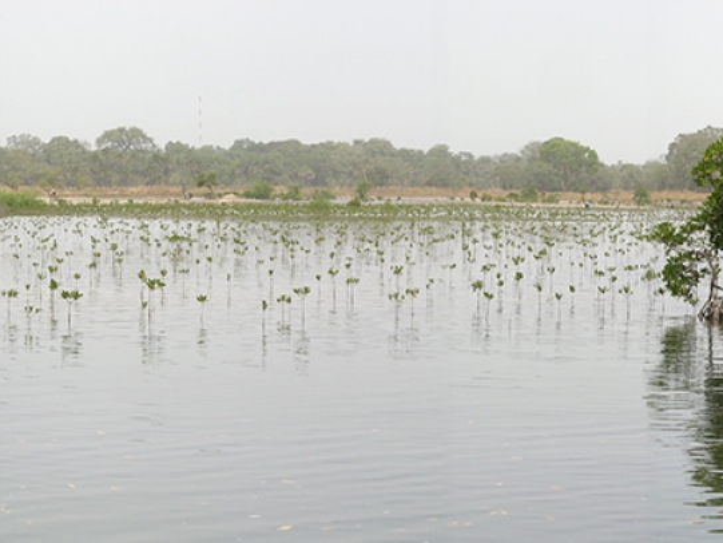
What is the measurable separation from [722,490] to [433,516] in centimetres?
385

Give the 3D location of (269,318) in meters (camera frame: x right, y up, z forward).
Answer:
(-2.43, -1.25, 30.43)

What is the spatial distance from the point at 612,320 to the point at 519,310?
9.31 feet

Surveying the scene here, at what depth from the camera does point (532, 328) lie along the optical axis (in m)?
29.8

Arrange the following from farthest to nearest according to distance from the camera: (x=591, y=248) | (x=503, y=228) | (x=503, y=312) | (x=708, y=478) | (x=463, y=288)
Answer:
(x=503, y=228) → (x=591, y=248) → (x=463, y=288) → (x=503, y=312) → (x=708, y=478)

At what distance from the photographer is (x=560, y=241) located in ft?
197

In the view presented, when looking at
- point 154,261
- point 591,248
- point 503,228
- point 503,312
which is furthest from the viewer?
point 503,228

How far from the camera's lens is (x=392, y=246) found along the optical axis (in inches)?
2169

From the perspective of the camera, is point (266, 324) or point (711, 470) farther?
point (266, 324)

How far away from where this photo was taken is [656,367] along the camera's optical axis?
954 inches

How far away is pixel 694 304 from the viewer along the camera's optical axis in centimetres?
3098

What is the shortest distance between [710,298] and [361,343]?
10.1m

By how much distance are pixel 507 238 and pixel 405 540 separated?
4756cm

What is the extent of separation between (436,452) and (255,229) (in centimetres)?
5110

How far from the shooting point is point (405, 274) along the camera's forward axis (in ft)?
140

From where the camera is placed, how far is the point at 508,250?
52945 mm

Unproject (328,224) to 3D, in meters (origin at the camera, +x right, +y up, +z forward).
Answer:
(-2.09, 2.96, 72.31)

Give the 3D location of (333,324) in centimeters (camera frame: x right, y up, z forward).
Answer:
(-72, -136, 2977)

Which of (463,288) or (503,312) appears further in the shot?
(463,288)

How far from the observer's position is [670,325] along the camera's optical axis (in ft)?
101

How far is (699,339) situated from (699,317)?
11.3 ft

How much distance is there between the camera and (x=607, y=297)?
3679 centimetres

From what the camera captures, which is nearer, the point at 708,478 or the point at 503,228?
the point at 708,478
